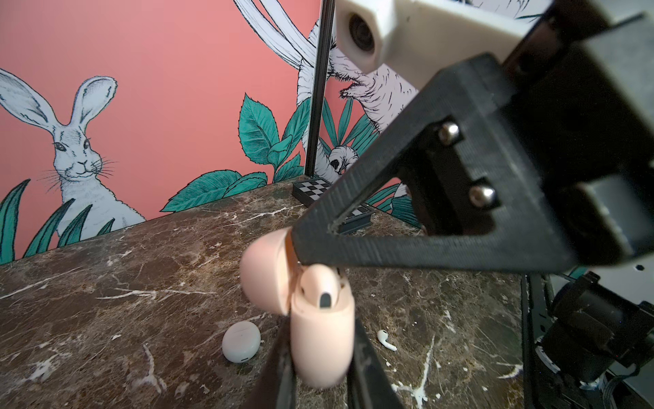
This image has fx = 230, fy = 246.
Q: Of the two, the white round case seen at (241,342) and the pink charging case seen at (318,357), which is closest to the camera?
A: pink charging case
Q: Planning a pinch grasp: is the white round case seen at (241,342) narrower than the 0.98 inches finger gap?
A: no
